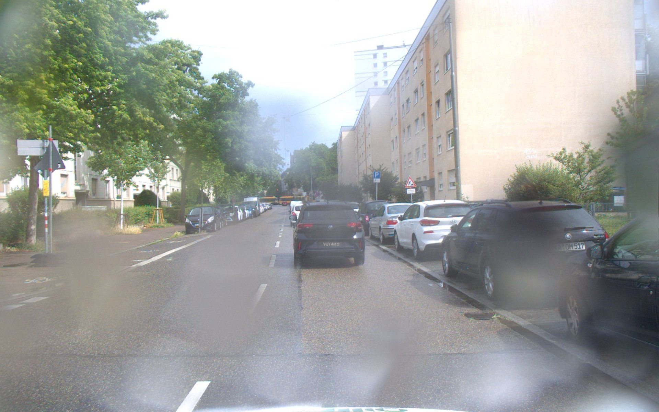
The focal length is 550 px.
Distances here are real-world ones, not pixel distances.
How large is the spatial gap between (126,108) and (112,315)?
13.3m

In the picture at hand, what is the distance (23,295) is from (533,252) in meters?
8.70

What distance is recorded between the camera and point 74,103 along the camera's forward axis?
18.0m

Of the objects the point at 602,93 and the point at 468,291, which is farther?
the point at 602,93

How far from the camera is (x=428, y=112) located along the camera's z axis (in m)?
48.8

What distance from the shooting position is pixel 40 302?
888 centimetres

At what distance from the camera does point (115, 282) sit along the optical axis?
11197 millimetres

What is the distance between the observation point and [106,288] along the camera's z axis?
10260mm

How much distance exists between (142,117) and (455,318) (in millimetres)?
15047

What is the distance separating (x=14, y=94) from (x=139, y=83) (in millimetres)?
3953

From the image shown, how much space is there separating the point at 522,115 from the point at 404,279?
29928 mm

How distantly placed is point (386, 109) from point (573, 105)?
38867 millimetres

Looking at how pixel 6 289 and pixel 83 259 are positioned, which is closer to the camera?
pixel 6 289

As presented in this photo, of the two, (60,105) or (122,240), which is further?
(122,240)

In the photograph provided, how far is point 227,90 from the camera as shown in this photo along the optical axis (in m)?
50.1

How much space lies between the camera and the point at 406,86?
60.5m

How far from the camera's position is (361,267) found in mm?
13000

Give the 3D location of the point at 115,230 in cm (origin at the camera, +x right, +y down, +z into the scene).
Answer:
(-1201, 148, 3037)

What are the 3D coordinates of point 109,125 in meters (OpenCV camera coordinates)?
(-8.03, -2.62, 19.75)

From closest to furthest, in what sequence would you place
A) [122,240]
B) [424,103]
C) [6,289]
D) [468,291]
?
[468,291]
[6,289]
[122,240]
[424,103]

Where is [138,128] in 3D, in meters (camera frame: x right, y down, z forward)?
(-6.95, -2.48, 19.56)

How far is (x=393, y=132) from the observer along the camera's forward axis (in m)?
71.6

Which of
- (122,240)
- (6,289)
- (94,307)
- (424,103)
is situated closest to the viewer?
(94,307)
